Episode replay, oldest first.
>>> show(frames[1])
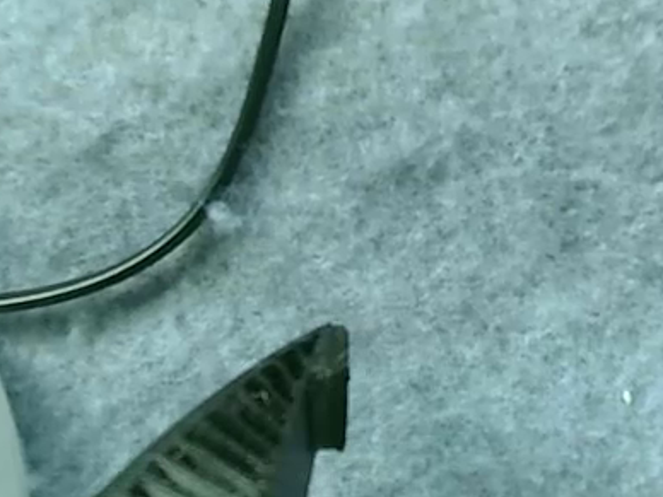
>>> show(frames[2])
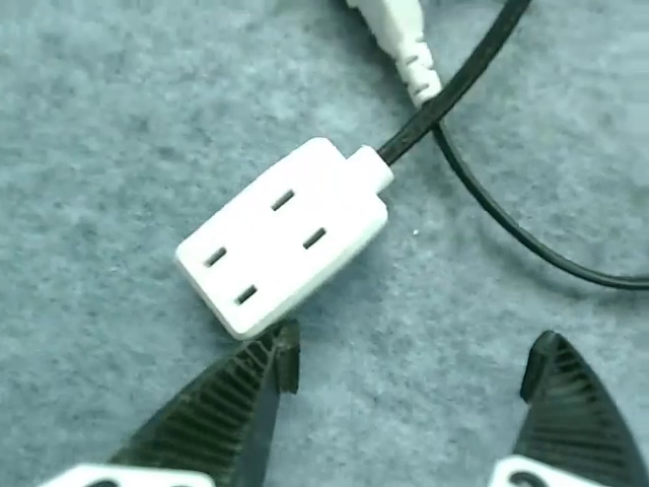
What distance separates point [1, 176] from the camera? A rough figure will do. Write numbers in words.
thirteen centimetres
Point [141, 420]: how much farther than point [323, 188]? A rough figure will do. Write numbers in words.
two centimetres
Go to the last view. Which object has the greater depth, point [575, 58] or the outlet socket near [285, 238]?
point [575, 58]
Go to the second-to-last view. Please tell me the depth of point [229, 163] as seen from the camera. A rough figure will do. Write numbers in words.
fourteen centimetres
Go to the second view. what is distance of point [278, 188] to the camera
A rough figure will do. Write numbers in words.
eleven centimetres
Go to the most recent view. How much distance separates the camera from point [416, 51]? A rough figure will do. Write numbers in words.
twelve centimetres
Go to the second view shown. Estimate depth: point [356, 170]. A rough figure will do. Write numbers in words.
eleven centimetres
